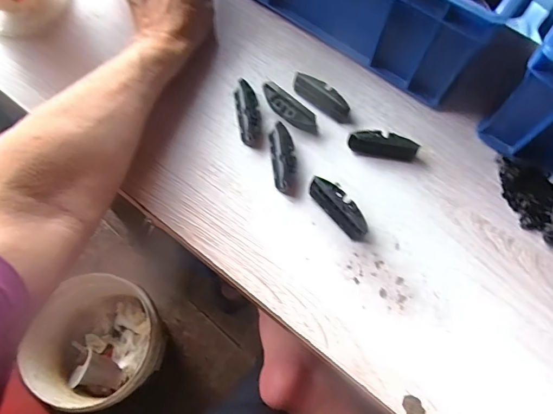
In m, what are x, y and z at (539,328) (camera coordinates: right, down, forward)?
(0.236, 0.109, 0.361)

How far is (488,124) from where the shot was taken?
417 mm

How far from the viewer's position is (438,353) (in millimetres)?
347

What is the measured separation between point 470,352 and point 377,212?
0.480ft

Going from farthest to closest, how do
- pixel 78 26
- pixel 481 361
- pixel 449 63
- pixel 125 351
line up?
1. pixel 125 351
2. pixel 78 26
3. pixel 449 63
4. pixel 481 361

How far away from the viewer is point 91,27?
0.46 metres

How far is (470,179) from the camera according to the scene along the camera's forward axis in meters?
0.42

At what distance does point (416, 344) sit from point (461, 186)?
16.9 centimetres

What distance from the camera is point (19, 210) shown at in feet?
0.86

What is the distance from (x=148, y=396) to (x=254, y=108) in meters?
0.93

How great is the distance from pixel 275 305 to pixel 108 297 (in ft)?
2.48

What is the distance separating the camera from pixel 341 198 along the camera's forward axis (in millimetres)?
385

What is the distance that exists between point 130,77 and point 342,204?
223 mm

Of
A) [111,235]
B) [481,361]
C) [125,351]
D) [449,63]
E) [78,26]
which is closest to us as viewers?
[481,361]

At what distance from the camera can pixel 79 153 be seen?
11.79 inches

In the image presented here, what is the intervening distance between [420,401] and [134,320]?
83.5 centimetres

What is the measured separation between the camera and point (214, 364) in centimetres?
108.2

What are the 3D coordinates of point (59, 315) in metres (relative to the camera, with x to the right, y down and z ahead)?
(-0.489, 0.245, 0.909)

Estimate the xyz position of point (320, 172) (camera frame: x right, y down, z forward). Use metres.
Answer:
(0.044, -0.035, 0.404)

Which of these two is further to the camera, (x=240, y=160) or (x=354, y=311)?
(x=240, y=160)

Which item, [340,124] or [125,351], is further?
[125,351]

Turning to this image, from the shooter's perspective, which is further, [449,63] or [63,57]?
[63,57]

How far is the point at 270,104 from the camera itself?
0.42 m
